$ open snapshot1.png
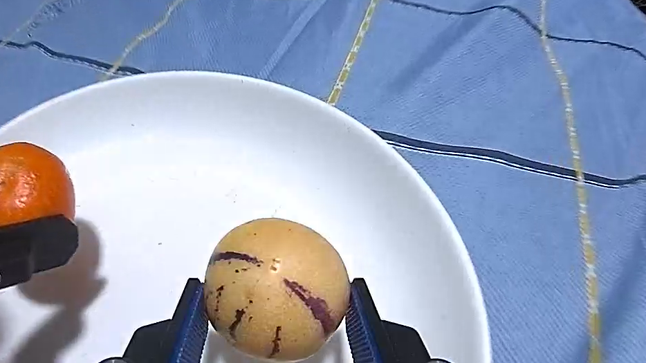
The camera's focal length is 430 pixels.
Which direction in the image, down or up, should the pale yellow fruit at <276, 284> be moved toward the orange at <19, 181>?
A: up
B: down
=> A
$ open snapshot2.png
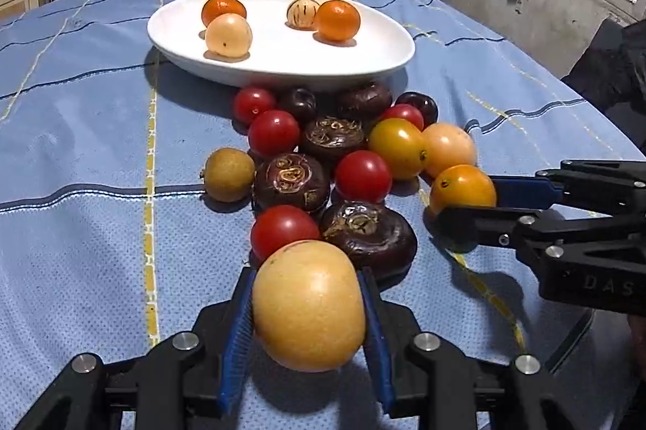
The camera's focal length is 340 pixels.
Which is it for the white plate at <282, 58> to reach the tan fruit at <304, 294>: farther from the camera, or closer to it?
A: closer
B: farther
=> A
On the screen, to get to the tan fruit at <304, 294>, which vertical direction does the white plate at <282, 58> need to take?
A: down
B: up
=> A
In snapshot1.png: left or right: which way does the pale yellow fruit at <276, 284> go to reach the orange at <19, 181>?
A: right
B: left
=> B
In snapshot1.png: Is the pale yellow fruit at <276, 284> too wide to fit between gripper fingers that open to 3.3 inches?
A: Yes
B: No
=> B
